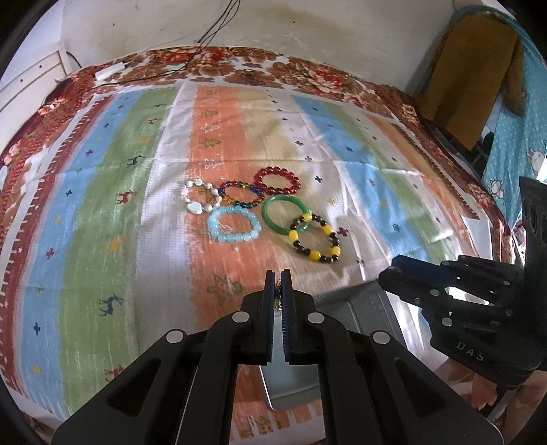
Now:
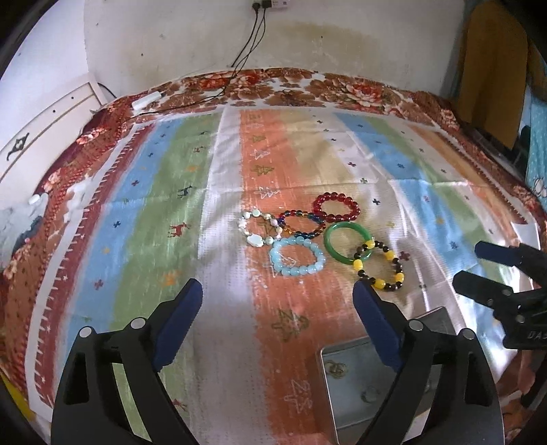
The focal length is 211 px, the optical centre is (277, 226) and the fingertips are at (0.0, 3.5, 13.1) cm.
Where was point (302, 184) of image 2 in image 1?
[247, 158]
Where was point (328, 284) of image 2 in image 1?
[263, 252]
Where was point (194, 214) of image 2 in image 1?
[141, 182]
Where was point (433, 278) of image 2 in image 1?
[371, 255]
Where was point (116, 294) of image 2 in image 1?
[65, 262]
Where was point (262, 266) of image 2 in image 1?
[199, 233]
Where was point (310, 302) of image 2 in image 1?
[244, 268]
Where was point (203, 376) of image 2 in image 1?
[143, 340]
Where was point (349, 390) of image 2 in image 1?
[283, 360]
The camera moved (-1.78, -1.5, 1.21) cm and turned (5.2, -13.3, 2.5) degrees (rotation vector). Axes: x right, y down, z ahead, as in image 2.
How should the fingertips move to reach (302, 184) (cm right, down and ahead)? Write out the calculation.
Same point in image 1: (247, 158)
Lens distortion: small
Without the rotation = (247, 158) rotated by (-5.2, 13.3, -2.5) degrees = (294, 179)
Parallax in x = 294 − 302 = -8 px, too small to triangulate
Depth by eye ≈ 37.0 cm
Right of the camera ≈ 4.6 cm
Down from the camera ≈ -7.4 cm
Offset = (right, down, depth) − fingertips = (4.6, -7.4, 37.0) − (0.0, 3.5, 13.1) = (4.6, -10.9, 23.9) cm
If I closed now, would that point be between the fingertips? no
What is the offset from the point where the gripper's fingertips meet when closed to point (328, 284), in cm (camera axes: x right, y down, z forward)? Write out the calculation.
Same point in image 1: (263, 252)
Lens distortion: too large to triangulate
Depth by eye ≈ 24.8 cm
Right of the camera ≈ 6.3 cm
Down from the camera ≈ 7.2 cm
Offset = (right, down, depth) − fingertips = (6.3, 7.2, 24.8) − (0.0, 3.5, 13.1) = (6.3, 3.7, 11.7) cm
If I closed now, would that point be between the fingertips? no
